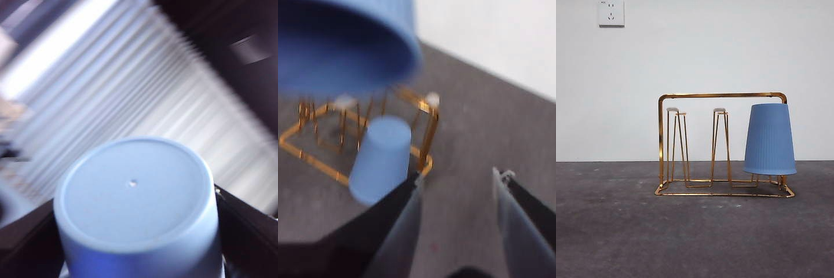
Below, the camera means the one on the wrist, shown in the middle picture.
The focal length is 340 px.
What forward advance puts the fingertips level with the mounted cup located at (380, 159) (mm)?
266

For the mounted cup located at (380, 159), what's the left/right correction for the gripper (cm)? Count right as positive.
-10

